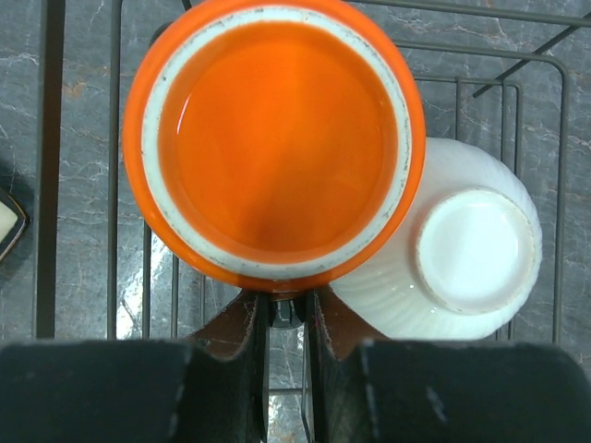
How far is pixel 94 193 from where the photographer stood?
220 millimetres

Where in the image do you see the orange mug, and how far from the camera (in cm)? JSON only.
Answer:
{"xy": [273, 144], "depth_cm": 9.8}

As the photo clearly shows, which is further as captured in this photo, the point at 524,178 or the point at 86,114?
the point at 524,178

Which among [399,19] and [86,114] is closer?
[86,114]

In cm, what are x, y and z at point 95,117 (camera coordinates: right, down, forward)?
(-12.2, -6.4, 21.9)

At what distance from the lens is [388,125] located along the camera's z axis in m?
0.095

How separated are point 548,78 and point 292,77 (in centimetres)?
24.8

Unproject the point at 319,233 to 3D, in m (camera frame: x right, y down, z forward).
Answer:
(0.007, 0.003, 0.101)

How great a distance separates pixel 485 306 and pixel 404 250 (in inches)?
1.68

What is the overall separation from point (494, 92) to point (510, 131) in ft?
0.095

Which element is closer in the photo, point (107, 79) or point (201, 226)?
point (201, 226)

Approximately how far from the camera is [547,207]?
0.834 feet

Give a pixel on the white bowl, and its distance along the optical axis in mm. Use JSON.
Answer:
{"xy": [462, 253], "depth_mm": 150}

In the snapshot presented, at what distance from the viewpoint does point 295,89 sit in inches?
3.75

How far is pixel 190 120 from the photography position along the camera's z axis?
0.305 feet

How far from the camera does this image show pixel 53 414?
0.031 meters

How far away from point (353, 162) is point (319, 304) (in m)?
0.040

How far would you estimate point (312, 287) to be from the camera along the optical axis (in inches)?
4.25

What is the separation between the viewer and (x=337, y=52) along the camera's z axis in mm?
90
